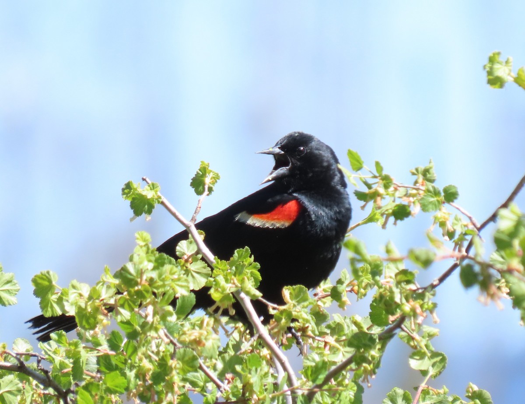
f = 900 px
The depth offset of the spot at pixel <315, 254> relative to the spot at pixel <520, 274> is 333 mm.
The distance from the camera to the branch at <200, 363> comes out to 473 mm.
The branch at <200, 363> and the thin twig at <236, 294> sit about 41 mm from each other.
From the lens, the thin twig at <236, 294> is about 484 mm away.
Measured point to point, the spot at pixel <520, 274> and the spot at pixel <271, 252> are 355 mm apart.
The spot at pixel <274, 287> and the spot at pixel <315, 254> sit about 43 mm from each other.
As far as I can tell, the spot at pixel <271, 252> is 723 mm from the camera.
